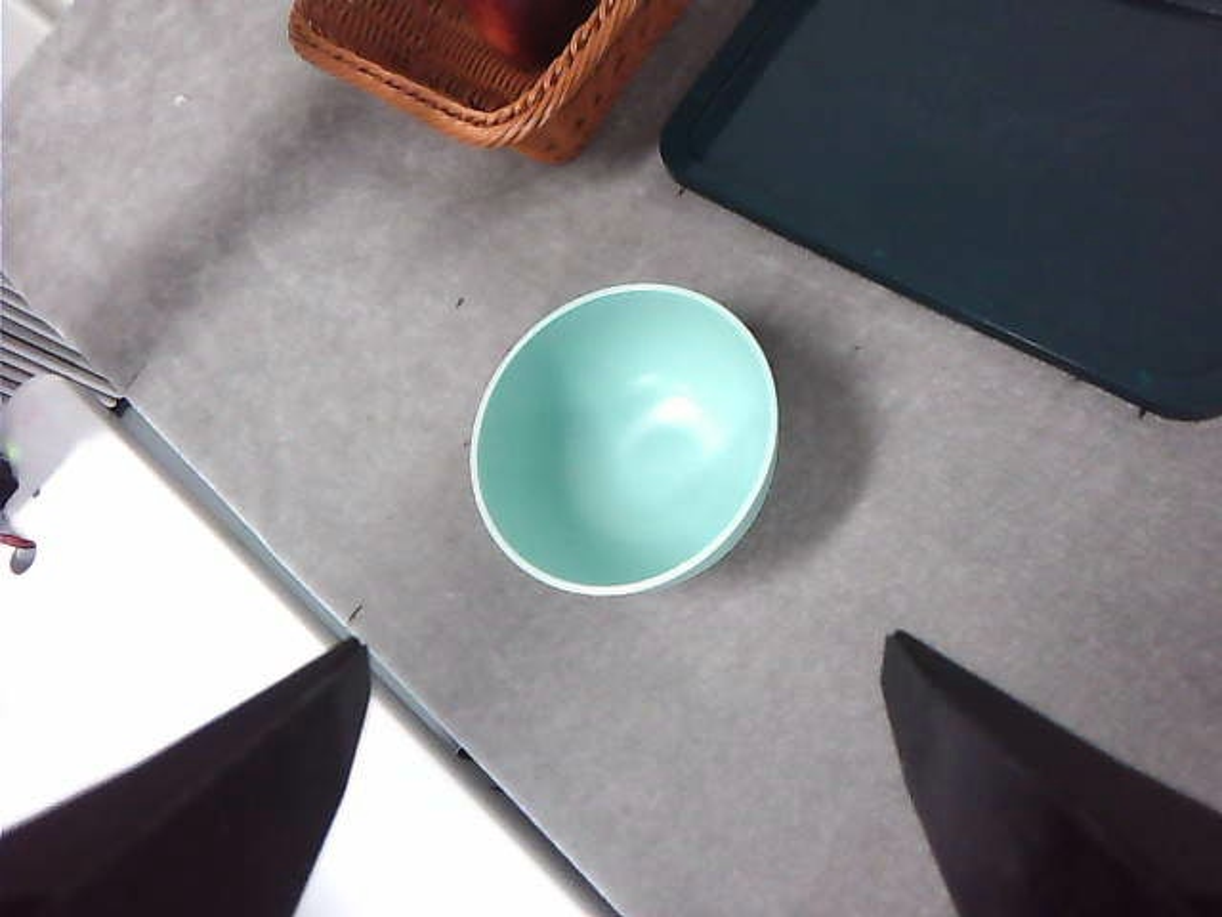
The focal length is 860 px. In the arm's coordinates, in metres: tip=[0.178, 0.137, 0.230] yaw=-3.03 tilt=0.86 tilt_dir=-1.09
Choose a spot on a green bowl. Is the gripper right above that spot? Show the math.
Green bowl: pixel (623, 438)
Going straight down, the gripper lands at: (852, 768)
Error right in the image ≈ -0.080 m
Error up in the image ≈ 0.133 m
Image right, in the arm's axes = (cos(yaw), sin(yaw)) = (cos(-3.03), sin(-3.03)) = (-0.994, -0.111)
Image up, in the arm's axes = (-sin(yaw), cos(yaw)) = (0.111, -0.994)
Move = error right * image right + error up * image up = -0.080 * (-0.994, -0.111) + 0.133 * (0.111, -0.994) = (0.094, -0.123) m
New position = tip + move = (0.178, 0.137) + (0.094, -0.123) = (0.272, 0.014) m
Length of the move = sqrt(0.094^2 + (-0.123)^2) = 0.155 m
Lined up (within 0.02 m)? 0.155 >= 0.02, so no
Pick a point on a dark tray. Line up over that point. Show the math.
Dark tray: pixel (991, 174)
Going straight down, the gripper lands at: (852, 768)
Error right in the image ≈ 0.080 m
Error up in the image ≈ 0.226 m
Image right, in the arm's axes = (cos(yaw), sin(yaw)) = (cos(-3.03), sin(-3.03)) = (-0.994, -0.111)
Image up, in the arm's axes = (-sin(yaw), cos(yaw)) = (0.111, -0.994)
Move = error right * image right + error up * image up = 0.080 * (-0.994, -0.111) + 0.226 * (0.111, -0.994) = (-0.054, -0.234) m
New position = tip + move = (0.178, 0.137) + (-0.054, -0.234) = (0.124, -0.097) m
Length of the move = sqrt((-0.054)^2 + (-0.234)^2) = 0.240 m
Lined up already (within 0.02 m)? 0.240 >= 0.02, so no
